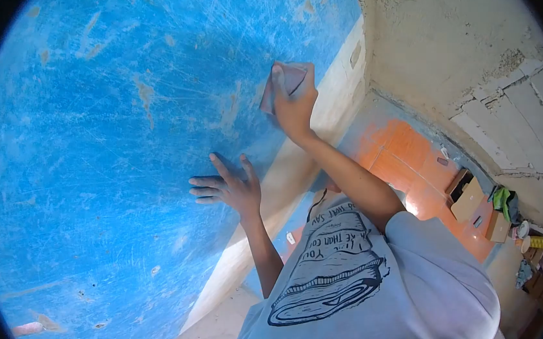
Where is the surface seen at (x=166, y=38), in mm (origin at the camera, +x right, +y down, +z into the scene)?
(-108, -137, 151)

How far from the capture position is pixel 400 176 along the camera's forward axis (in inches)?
49.24

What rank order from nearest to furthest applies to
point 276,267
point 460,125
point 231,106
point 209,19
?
1. point 209,19
2. point 231,106
3. point 276,267
4. point 460,125

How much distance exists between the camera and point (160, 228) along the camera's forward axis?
31.8 centimetres

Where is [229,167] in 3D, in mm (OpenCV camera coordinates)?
(-88, -5, 413)

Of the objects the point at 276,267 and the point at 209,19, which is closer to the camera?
the point at 209,19

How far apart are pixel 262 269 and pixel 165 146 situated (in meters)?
0.342

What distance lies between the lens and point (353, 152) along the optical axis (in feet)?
4.589

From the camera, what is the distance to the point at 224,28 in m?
0.198

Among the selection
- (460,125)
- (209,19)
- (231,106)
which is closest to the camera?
(209,19)

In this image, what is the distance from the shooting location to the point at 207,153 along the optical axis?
1.075ft

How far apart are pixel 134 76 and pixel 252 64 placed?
7.46 inches

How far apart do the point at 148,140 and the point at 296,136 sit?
0.781 feet

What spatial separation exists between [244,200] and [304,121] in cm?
20.4

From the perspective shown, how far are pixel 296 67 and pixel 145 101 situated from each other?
0.801 ft

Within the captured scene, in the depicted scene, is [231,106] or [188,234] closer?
[231,106]

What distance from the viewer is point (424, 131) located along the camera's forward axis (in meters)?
1.138

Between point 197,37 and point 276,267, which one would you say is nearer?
point 197,37

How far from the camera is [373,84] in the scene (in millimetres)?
1207

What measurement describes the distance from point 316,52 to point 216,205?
44.2 centimetres

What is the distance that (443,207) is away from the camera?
42.42 inches

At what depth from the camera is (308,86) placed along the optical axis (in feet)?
1.034

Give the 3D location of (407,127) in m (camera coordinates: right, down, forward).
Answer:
(1.032, -0.337, 1.233)
